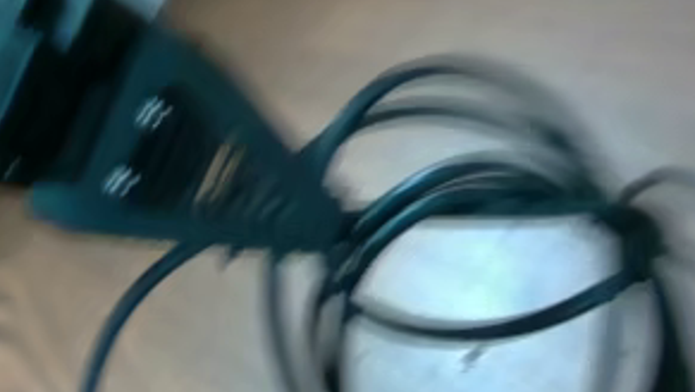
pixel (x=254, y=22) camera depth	0.804m
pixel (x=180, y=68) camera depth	0.210m
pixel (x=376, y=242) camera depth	0.223m
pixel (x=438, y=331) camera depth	0.456m
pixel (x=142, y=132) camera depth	0.210m
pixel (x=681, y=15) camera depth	0.512m
